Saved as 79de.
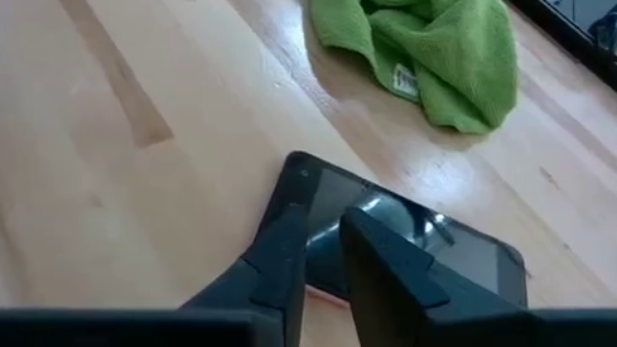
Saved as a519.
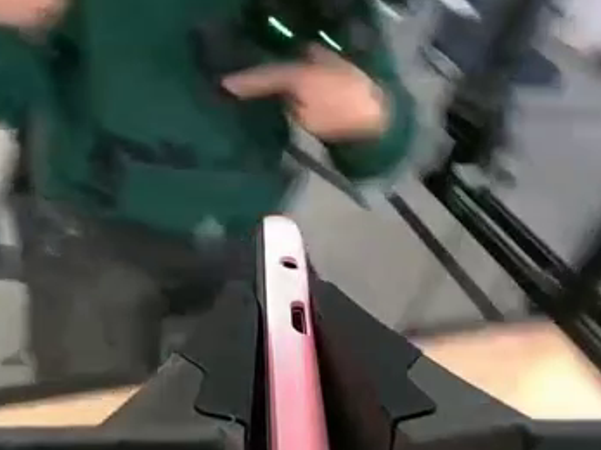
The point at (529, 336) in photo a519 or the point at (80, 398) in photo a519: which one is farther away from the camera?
the point at (529, 336) in photo a519
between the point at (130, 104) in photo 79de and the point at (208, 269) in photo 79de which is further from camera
the point at (130, 104) in photo 79de
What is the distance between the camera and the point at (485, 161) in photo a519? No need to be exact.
about 0.83 metres
